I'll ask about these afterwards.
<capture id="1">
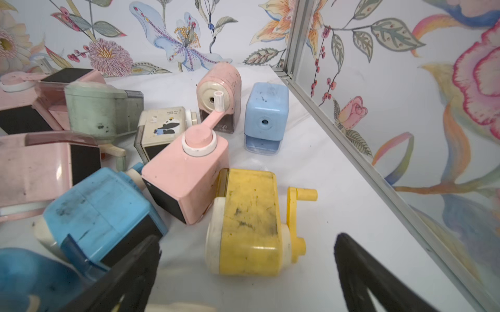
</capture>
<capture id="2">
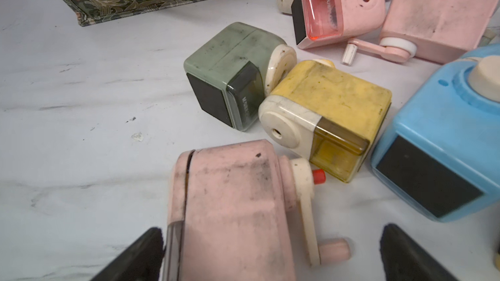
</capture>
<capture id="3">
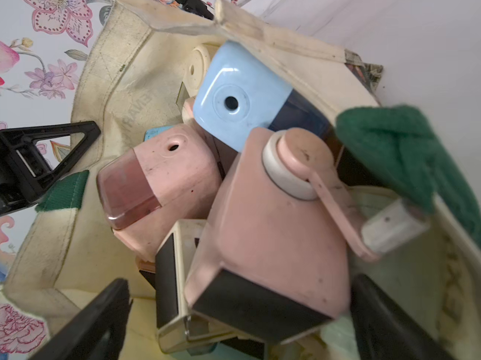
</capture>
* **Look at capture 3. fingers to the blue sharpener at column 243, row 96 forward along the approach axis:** 0.079 meters
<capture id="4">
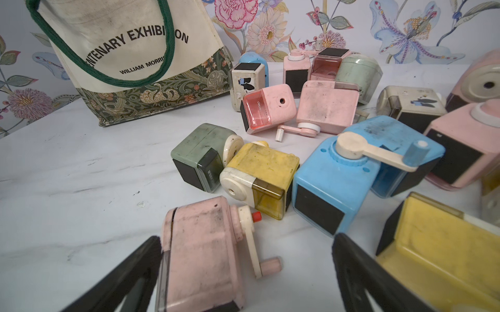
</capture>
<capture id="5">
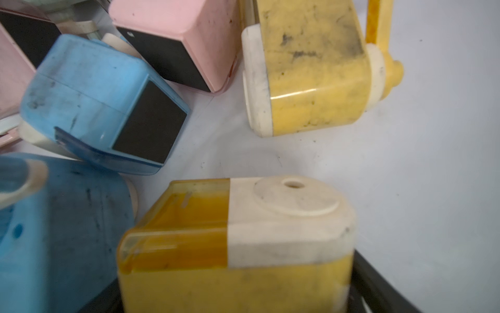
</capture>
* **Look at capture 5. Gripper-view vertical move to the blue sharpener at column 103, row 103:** up
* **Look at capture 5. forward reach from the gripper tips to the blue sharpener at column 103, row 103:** 0.021 meters
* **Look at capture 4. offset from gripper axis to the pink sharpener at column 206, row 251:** 0.030 meters to the left and 0.039 meters down
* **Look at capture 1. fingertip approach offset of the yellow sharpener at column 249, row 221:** 0.041 meters
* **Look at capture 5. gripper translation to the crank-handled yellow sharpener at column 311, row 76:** 0.031 meters to the right, 0.080 meters up and 0.025 meters forward
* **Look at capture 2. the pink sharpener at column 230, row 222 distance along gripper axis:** 0.011 meters
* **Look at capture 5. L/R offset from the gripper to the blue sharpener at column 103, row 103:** 0.068 meters to the left
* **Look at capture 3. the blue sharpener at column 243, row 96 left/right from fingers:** 0.003 meters to the right
